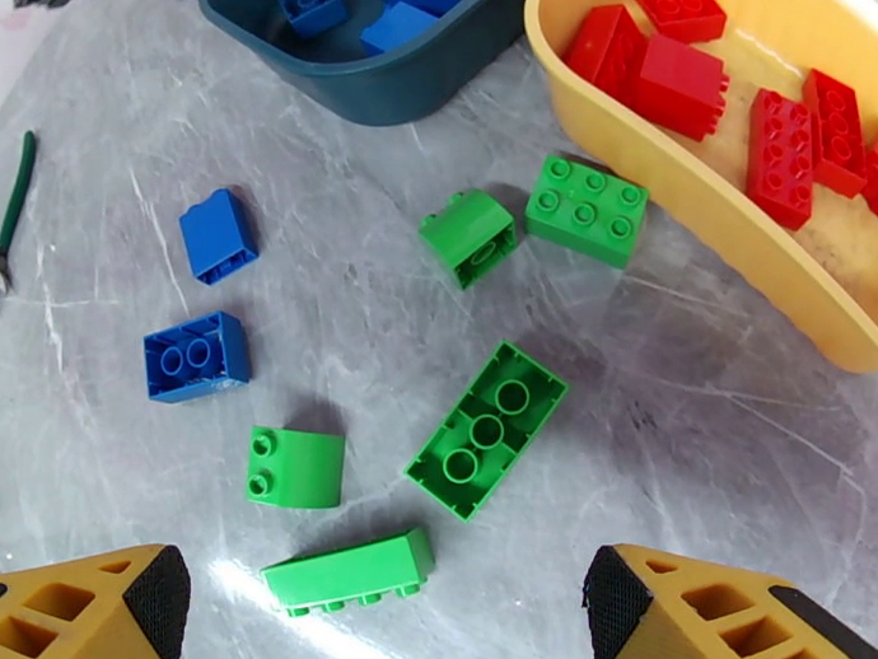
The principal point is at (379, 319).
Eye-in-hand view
### How would the fingertips need to move, in m along the camera axes x right, y down, z forward, to reach the reds? Give x, y, z.
(0.125, -0.149, 0.101)

